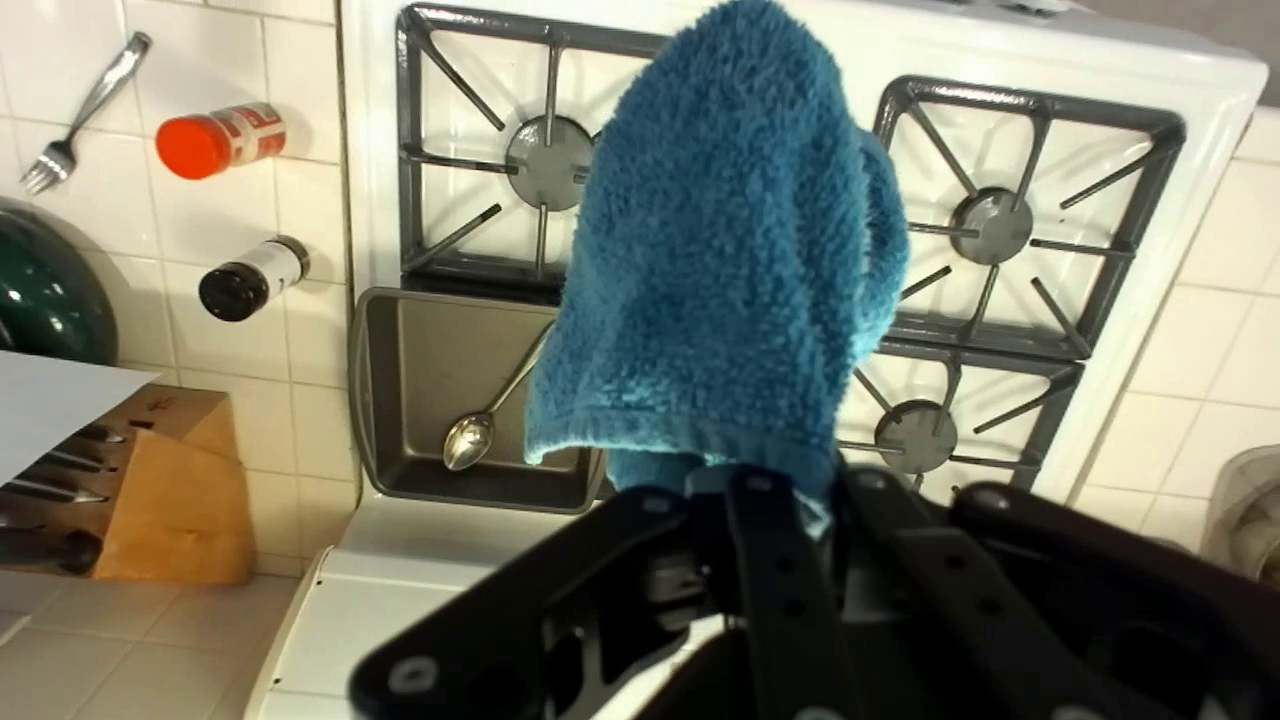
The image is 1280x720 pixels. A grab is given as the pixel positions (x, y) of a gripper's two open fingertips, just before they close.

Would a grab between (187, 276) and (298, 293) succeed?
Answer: Yes

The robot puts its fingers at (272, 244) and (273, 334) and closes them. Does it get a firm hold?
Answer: No

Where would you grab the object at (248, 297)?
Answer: [[215, 252], [270, 316]]

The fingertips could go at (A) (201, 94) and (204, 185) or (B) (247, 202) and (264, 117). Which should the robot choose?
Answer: A

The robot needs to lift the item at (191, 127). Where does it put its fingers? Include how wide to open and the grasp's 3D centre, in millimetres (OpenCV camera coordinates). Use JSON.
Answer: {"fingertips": [[187, 99], [230, 185]], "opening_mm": 65, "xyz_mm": [-327, -167, 552]}

